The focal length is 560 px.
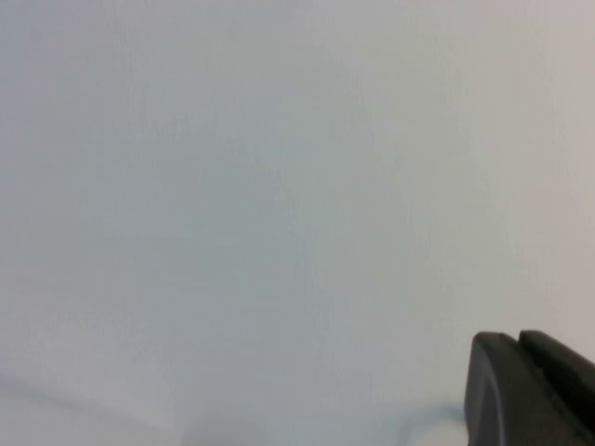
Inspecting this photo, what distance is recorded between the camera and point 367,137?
537 mm

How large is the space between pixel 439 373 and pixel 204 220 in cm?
28.5

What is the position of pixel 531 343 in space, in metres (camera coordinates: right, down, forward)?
(0.043, 0.022, 0.107)

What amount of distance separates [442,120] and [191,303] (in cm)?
30.5

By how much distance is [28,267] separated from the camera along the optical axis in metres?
0.569

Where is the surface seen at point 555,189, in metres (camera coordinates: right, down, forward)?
(0.244, -0.038, 0.544)

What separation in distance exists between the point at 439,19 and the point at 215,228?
0.284 meters

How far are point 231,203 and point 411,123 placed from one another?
0.615ft

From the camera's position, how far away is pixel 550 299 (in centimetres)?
56.4

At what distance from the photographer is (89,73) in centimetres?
52.9

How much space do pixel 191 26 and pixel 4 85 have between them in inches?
7.30

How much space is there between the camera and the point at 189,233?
0.558 m

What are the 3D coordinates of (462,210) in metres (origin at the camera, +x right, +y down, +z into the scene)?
(0.157, -0.017, 0.549)

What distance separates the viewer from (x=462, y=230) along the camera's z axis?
1.812 feet

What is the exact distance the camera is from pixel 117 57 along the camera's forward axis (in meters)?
0.526

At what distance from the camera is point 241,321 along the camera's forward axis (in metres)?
0.575

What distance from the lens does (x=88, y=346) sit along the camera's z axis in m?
0.584

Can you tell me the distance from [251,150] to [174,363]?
0.235 metres
